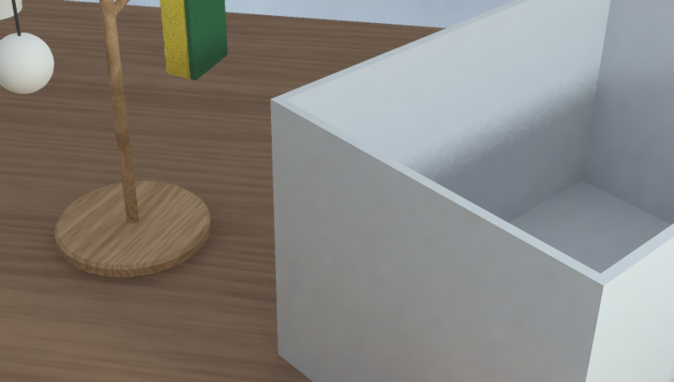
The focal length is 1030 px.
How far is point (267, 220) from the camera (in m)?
0.94
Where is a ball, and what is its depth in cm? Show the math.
Location: (25, 63)
Endpoints: (27, 33), (27, 93)
Span in pixels = 93 - 33 = 60 px
Real span ≈ 4.1 cm
Distance from the camera = focal length * real span / span in pixels = 1030 * 4.1 / 60 = 70.4 cm
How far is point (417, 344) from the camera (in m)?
0.65
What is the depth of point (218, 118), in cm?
110.0
